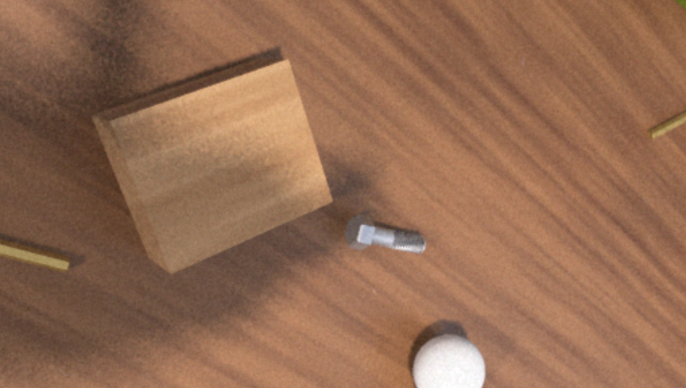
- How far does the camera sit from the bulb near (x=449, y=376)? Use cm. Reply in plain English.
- The scene depth at the bulb near (x=449, y=376) is 26.3 cm.
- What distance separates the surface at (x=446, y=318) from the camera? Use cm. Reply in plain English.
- The image puts the surface at (x=446, y=318) at a depth of 28.6 cm.
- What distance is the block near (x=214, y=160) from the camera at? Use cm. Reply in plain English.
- The block near (x=214, y=160) appears at a camera distance of 21.8 cm.
